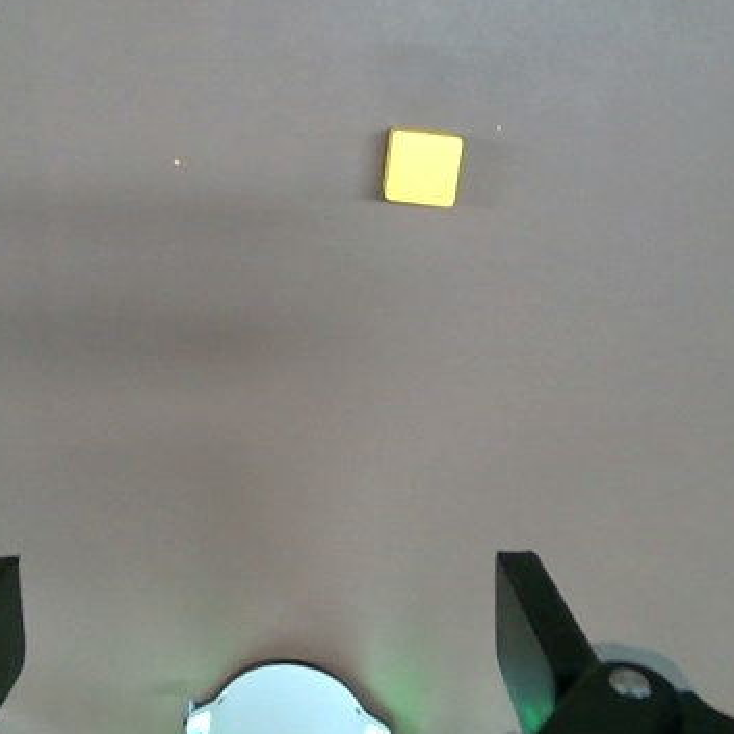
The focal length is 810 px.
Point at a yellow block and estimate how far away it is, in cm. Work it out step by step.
Pixel: (421, 177)
Edge pixels: (385, 162), (457, 171)
Apparent size = sqrt((457 - 385)**2 + (171 - 162)**2) = 73 px
Actual size ~ 5.2 cm
Distance from the camera = focal length * actual size / apparent size = 810 * 5.2 / 73 = 57.7 cm
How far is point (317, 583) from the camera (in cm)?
71.4
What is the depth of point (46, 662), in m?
0.752
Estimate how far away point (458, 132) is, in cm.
61.2
